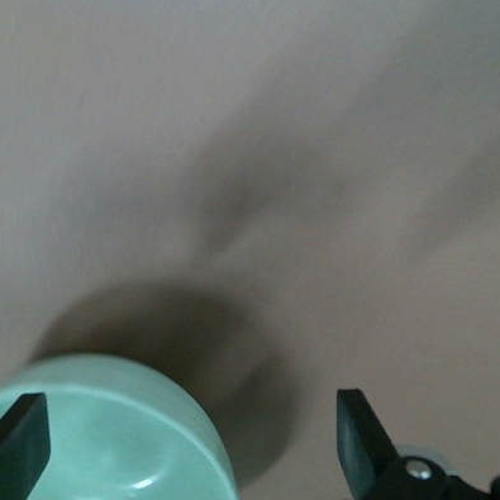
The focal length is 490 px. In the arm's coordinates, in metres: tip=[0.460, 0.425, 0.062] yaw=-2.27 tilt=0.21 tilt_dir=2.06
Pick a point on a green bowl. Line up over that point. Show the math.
Green bowl: at (138, 453)
Spot straight below the gripper: (213, 305)
Error right in the picture ≈ -0.037 m
Error up in the picture ≈ -0.076 m
Picture right, in the arm's axes = (cos(yaw), sin(yaw)) = (cos(-2.27), sin(-2.27)) = (-0.644, -0.765)
Picture up, in the arm's axes = (-sin(yaw), cos(yaw)) = (0.765, -0.644)
Move = error right × picture right + error up × picture up = -0.037 × (-0.644, -0.765) + (-0.076) × (0.765, -0.644) = (-0.034, 0.077) m
Target = tip + move = (0.460, 0.425) + (-0.034, 0.077) = (0.426, 0.502) m
Length of the move = √((-0.034)² + 0.077²) = 0.084 m
Lined up before moving (within 0.02 m)? 0.084 ≥ 0.02, so no
